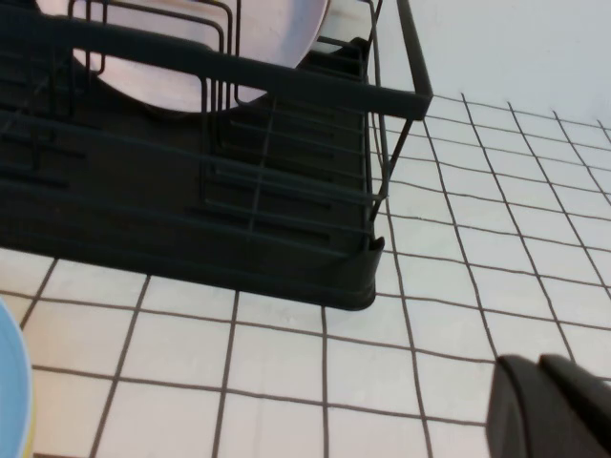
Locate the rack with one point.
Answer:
(240, 86)

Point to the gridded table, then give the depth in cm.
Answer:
[287,354], 28.3 cm

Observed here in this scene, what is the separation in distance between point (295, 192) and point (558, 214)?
0.20m

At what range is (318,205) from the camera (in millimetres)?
369

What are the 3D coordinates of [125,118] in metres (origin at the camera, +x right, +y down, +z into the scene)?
(-0.117, -0.080, 0.394)

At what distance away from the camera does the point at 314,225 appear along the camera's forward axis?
13.82 inches

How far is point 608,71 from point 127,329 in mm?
481

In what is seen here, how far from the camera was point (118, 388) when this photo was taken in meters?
0.25

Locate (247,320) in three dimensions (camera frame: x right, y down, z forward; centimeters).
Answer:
(-2.6, 4.3, 29.4)

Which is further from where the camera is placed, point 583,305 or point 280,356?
point 583,305

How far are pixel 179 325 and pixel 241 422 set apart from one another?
5.8cm

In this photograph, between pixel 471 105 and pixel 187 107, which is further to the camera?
pixel 471 105

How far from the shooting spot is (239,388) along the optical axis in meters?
0.26

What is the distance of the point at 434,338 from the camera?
312mm

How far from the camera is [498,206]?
0.42 m

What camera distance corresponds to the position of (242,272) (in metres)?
0.30

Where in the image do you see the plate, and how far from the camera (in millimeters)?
(278, 29), 402 millimeters

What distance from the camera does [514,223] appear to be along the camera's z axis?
406 mm

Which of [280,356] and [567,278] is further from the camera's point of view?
[567,278]

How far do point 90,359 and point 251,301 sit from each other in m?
0.08
